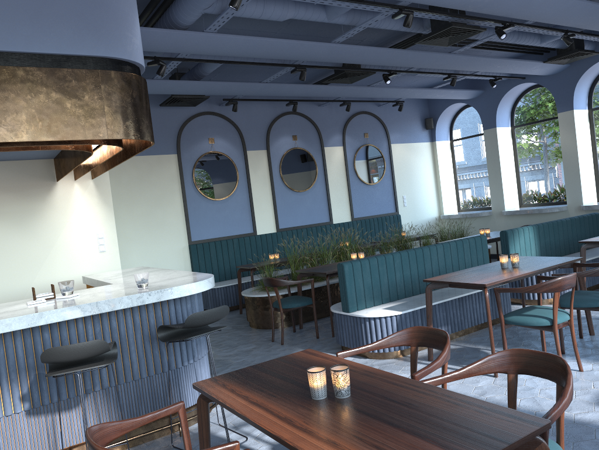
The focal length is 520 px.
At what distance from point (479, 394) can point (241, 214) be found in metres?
6.06

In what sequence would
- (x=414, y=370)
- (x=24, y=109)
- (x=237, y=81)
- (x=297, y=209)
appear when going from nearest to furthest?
1. (x=414, y=370)
2. (x=24, y=109)
3. (x=237, y=81)
4. (x=297, y=209)

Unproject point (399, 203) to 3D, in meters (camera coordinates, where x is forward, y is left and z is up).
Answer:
(11.32, -2.19, 0.47)

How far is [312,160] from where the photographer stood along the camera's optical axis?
10115 mm

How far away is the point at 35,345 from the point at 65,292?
488mm

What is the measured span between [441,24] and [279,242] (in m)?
4.79

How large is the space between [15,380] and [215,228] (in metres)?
5.78

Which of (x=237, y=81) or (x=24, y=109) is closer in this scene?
(x=24, y=109)

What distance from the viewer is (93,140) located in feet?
12.8

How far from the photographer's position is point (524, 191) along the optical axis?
10.7 m

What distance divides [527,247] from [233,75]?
5.36m

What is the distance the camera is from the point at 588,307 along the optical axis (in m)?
4.41

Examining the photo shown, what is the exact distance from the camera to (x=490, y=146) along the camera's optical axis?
34.9 ft

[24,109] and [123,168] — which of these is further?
[123,168]

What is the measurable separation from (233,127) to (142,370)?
618 centimetres

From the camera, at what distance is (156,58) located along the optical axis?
6021 mm

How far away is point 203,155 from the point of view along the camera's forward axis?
8888 mm

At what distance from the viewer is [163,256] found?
8480mm

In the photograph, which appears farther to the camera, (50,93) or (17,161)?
(17,161)

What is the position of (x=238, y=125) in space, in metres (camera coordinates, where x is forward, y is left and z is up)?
(9.30, 1.10, 1.78)

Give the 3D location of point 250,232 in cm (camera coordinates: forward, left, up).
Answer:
(935, 88, -13)

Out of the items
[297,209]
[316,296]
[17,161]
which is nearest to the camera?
[17,161]

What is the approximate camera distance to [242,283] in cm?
860
